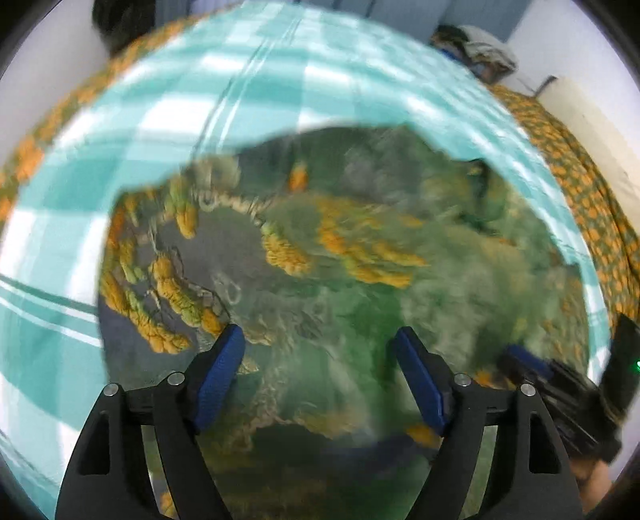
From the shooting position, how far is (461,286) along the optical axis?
15.5 centimetres

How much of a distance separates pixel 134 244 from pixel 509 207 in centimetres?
35.9

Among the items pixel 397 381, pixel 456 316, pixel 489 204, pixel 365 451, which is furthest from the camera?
pixel 489 204

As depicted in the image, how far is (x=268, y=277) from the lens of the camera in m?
0.125

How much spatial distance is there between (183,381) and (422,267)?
144mm

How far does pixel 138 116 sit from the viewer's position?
18.0 cm

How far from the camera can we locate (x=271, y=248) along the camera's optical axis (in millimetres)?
129

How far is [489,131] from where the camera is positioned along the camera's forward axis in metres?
0.444

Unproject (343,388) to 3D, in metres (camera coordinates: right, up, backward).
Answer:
(0.012, -0.061, -0.113)

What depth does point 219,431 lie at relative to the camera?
0.295ft

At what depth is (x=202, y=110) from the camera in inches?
8.02

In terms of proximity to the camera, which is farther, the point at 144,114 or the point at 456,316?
the point at 144,114

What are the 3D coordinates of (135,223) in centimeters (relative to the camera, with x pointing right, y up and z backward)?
(-11.1, 2.6, -11.7)

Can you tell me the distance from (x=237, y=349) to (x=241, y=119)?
0.220 m

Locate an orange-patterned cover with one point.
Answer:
(591,192)

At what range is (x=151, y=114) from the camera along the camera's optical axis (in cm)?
18.5

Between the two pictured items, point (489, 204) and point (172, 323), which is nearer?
point (172, 323)

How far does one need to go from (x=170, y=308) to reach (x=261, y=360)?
5.2 centimetres
